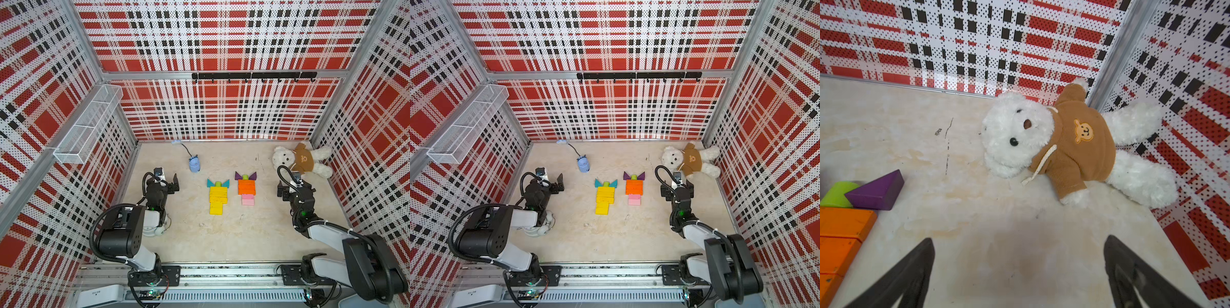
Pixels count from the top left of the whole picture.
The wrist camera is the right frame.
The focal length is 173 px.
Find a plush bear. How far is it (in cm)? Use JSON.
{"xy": [1061, 141], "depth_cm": 26.6}
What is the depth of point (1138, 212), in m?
0.289
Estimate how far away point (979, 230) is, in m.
0.224
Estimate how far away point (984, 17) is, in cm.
39.8
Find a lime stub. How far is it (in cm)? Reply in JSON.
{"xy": [838, 195], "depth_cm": 20.4}
